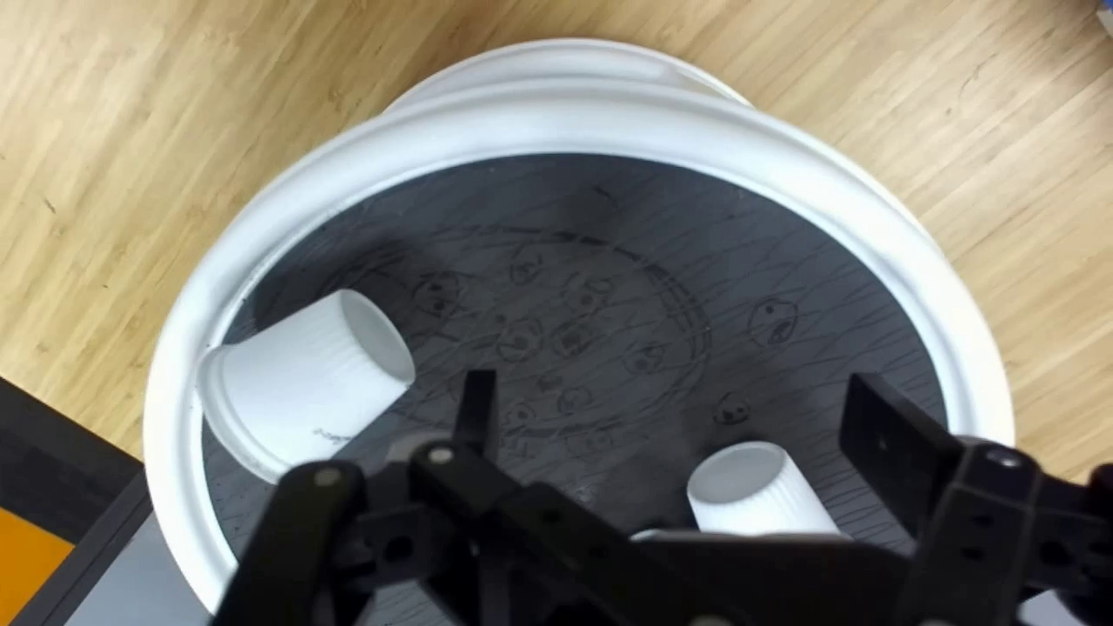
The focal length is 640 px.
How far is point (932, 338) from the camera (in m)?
0.198
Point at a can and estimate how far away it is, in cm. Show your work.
Pixel: (305, 387)
Opposite edges: (213, 431), (403, 340)
Span in the image = sqrt((403 - 213)^2 + (431 - 340)^2) = 211 px
Actual span ≈ 5.9 cm
Depth = focal length * actual span / span in the image = 640 * 5.9 / 211 = 17.9 cm
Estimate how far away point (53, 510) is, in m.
1.641
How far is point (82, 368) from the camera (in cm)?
42.8
